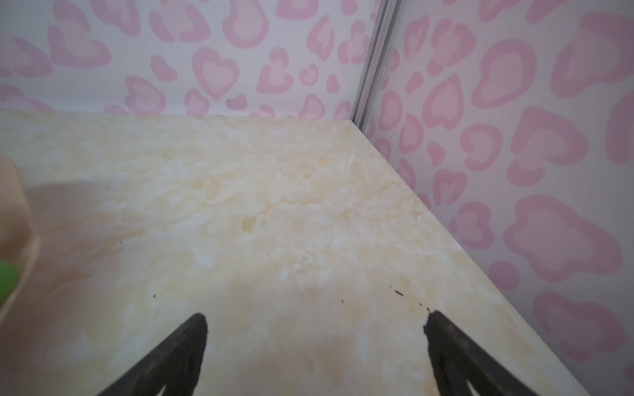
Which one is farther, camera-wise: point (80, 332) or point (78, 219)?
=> point (78, 219)
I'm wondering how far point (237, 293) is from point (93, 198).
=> approx. 7.1 inches
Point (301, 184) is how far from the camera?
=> approx. 11.7 inches
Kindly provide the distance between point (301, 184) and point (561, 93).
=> approx. 11.4 inches
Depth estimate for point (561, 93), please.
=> approx. 8.9 inches
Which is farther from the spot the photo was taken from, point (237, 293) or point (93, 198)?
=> point (93, 198)
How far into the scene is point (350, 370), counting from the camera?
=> approx. 6.3 inches
